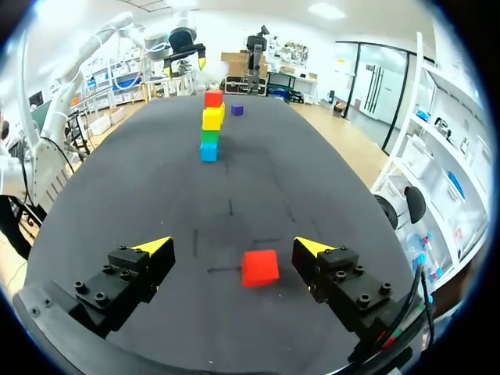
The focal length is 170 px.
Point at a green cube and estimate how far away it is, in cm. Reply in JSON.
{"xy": [208, 136], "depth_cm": 29.1}
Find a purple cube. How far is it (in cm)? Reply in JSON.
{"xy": [237, 109], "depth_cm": 49.9}
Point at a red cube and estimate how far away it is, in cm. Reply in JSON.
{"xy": [261, 271], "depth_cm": 13.3}
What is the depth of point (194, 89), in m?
3.515
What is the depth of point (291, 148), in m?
0.372
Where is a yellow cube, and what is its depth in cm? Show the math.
Location: (212, 115)
Edges: (202, 118), (223, 118)
Apparent size = 223 - 202 = 21 px
Physical size ≈ 3.5 cm
Depth = focal length · physical size / apparent size = 170 · 3.5 / 21 = 28.3 cm
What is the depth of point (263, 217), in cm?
21.8
